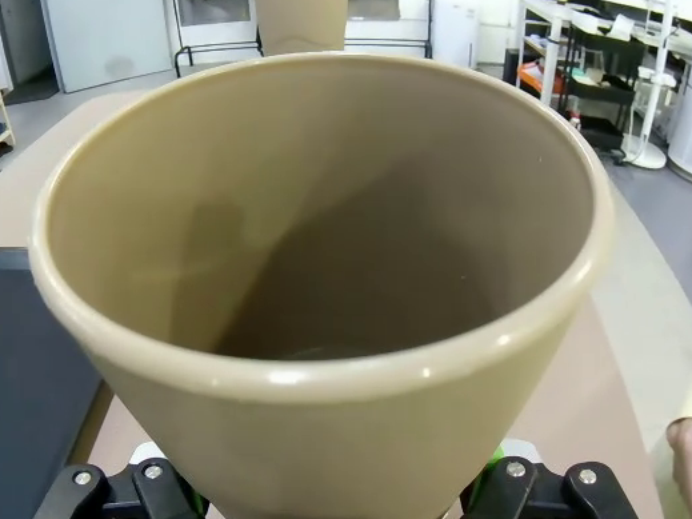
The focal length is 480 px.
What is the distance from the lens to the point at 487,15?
3340 millimetres

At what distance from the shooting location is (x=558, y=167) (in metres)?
0.078

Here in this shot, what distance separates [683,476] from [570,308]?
30.2 cm

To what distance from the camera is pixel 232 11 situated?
342.4 cm

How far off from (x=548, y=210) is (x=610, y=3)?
115.45 inches

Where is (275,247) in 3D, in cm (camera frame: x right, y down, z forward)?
(-1.9, -0.3, 12.7)

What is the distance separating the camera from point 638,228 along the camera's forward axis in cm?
185.5

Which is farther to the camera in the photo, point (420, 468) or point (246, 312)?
point (246, 312)

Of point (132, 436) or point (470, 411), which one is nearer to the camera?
point (470, 411)

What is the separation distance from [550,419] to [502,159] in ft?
0.588

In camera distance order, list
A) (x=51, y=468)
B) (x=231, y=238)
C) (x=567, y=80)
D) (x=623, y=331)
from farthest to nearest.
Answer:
(x=567, y=80) → (x=623, y=331) → (x=51, y=468) → (x=231, y=238)

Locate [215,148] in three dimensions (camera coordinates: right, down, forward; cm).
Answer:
(-2.9, -2.5, 10.4)

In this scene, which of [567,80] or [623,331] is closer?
[623,331]

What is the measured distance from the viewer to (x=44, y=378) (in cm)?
24.0

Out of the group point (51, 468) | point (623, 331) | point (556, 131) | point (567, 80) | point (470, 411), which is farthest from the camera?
point (567, 80)

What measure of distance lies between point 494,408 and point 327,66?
0.270 ft

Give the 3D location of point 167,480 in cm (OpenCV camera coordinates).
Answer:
(-3.7, 4.7, 9.0)

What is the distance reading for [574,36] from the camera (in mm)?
2114

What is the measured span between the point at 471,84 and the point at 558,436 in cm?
19.0

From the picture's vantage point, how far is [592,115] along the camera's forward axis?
2.372 m

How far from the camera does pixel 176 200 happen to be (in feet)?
0.333

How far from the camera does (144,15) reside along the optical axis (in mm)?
3307

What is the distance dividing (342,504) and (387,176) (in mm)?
77
